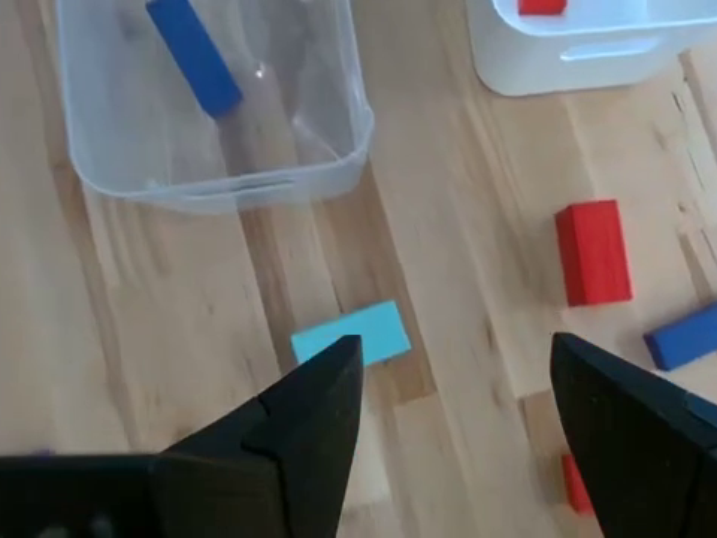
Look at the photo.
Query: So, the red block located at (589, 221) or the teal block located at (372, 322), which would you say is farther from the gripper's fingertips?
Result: the red block
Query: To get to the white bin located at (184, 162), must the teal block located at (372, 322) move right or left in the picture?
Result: left
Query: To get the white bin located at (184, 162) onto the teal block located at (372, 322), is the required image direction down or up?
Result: down
